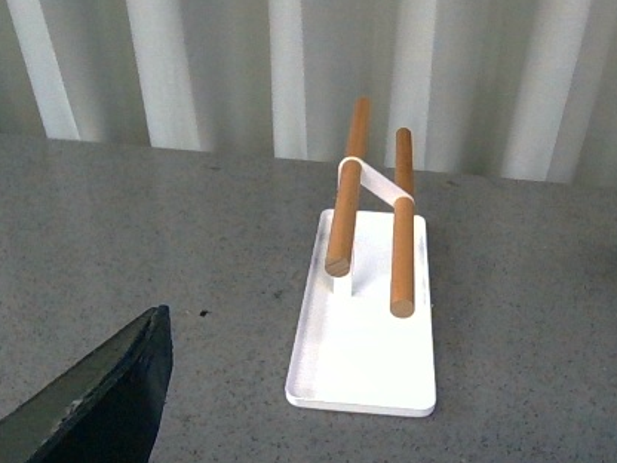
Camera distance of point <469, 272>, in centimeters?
Point <469, 272> sits about 54.8 cm away.
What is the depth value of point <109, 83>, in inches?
Somewhere near 29.6 in.
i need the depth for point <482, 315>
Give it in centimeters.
Somewhere near 49.9 cm.
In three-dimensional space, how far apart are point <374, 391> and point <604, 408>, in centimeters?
Around 16.7 cm.
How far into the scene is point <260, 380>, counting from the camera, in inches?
Depth: 17.4 in.
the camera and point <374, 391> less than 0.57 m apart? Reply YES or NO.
YES
